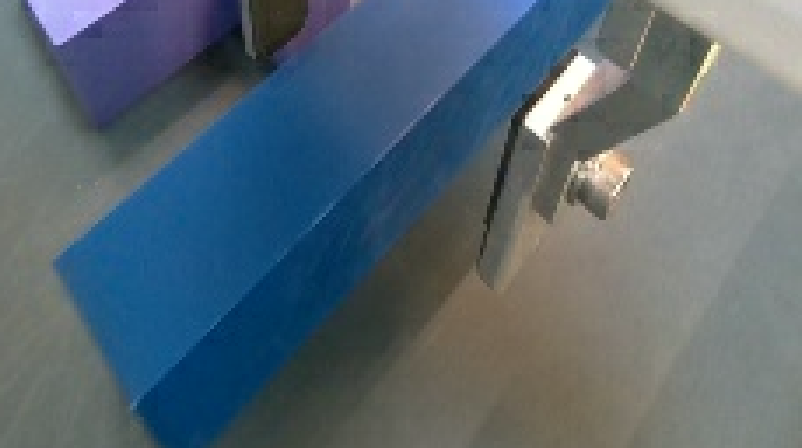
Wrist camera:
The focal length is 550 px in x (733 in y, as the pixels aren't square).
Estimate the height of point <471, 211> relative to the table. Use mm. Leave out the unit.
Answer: 0
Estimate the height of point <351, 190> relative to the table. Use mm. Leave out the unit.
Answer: 36
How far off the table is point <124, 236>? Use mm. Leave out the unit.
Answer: 37
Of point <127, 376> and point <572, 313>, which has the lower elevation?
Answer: point <572, 313>
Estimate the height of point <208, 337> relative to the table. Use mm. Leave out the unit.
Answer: 35
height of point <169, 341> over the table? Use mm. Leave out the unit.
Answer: 36
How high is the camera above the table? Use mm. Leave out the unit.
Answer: 142
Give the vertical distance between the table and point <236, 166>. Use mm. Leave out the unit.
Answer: 37
